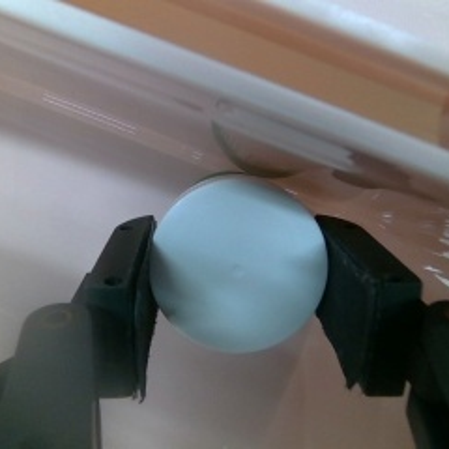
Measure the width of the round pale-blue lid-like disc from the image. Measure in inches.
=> 1.5 inches.
